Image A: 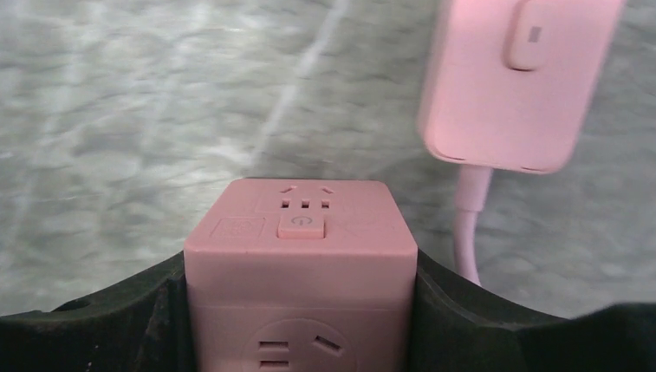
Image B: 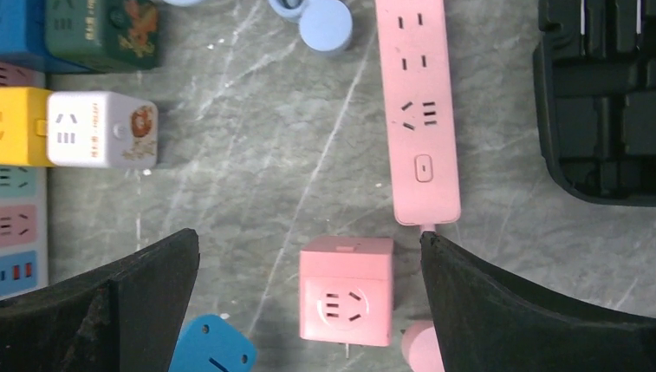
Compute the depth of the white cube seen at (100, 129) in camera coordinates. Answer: 0.267 m
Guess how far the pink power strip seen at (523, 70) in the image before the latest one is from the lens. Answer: 0.105 m
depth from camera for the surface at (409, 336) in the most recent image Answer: 0.249 m
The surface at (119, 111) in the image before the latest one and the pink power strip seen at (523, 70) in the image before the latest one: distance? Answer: 0.139 m
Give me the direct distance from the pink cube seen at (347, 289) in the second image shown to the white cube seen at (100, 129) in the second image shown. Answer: 0.208 m
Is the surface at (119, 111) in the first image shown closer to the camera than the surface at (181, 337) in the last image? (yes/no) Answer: yes
